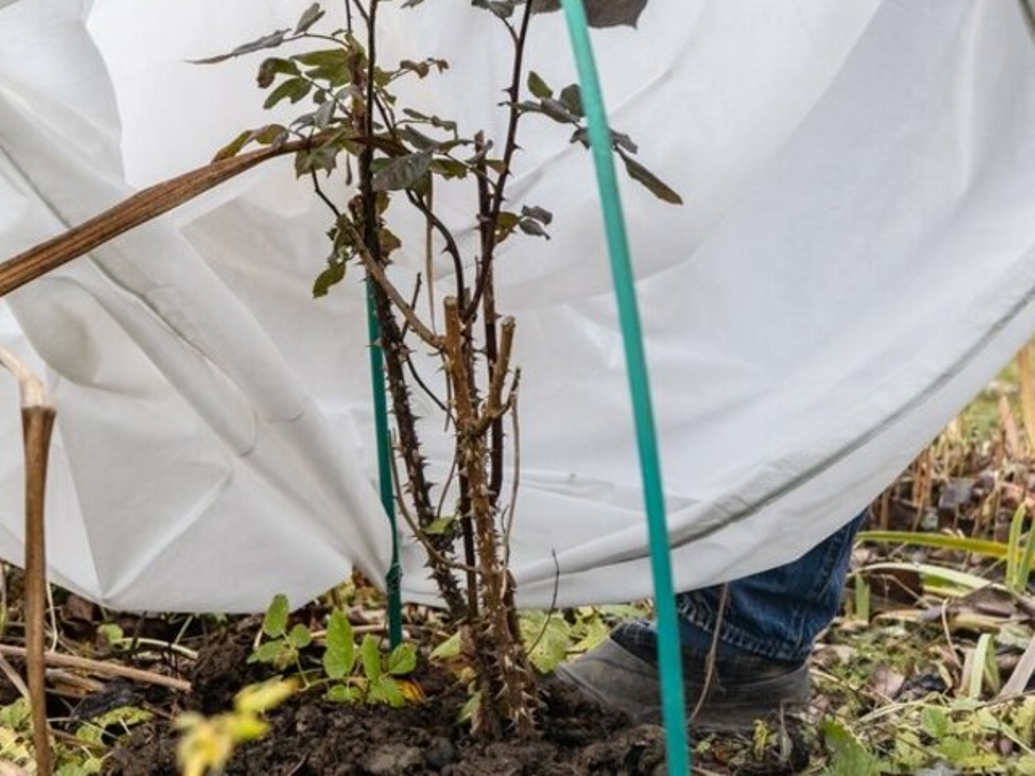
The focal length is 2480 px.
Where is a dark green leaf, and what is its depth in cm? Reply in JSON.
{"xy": [246, 49], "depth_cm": 204.1}
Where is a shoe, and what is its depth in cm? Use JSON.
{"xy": [704, 689], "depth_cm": 222.5}
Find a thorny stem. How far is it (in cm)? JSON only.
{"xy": [373, 255], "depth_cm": 209.6}
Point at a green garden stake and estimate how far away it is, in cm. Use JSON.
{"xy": [378, 412], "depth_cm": 227.5}
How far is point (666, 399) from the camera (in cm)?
229.6
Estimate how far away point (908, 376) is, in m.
2.139
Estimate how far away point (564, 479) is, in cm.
230.1
